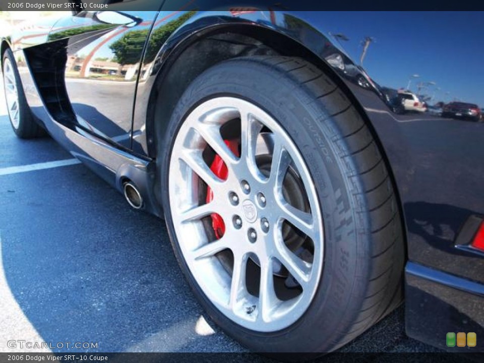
distance from camera to the silver alloy wheel near [243, 214], in centimeters?
Answer: 153
Please estimate the real-world length of the silver alloy wheel near [243, 214], taking its longest visible dimension. I need it in centimeters.
Answer: 53
distance the black tire near [338, 193] and the red brake caliper near [223, 175]
I need it in centimeters.
Answer: 44
